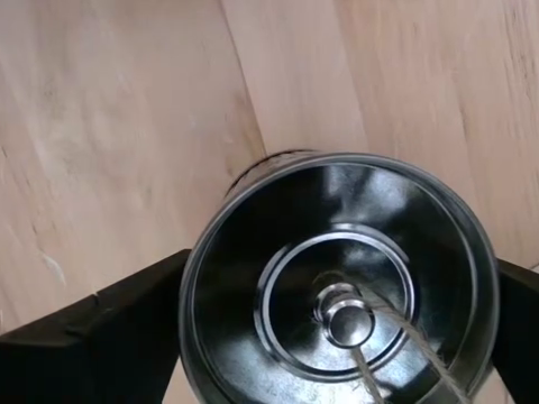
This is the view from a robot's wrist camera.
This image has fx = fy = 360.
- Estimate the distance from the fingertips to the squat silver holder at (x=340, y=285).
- 29 millimeters
